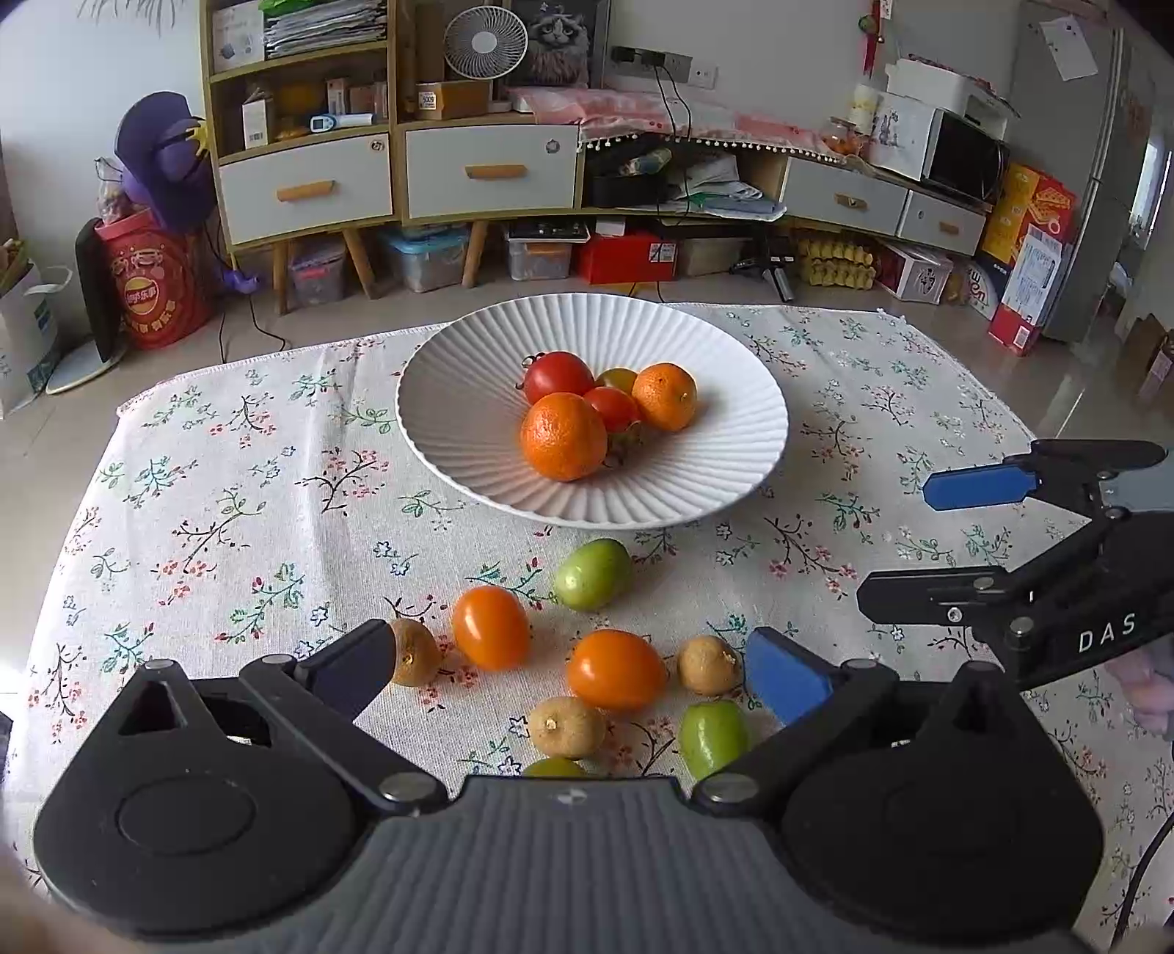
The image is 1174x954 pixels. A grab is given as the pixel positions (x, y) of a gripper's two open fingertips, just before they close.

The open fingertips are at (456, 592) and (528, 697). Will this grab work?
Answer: Yes

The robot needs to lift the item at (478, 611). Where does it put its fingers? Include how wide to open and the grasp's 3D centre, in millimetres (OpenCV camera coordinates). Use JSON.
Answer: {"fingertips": [[444, 594], [553, 686]], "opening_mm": 62, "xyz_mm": [-30, 55, 215]}

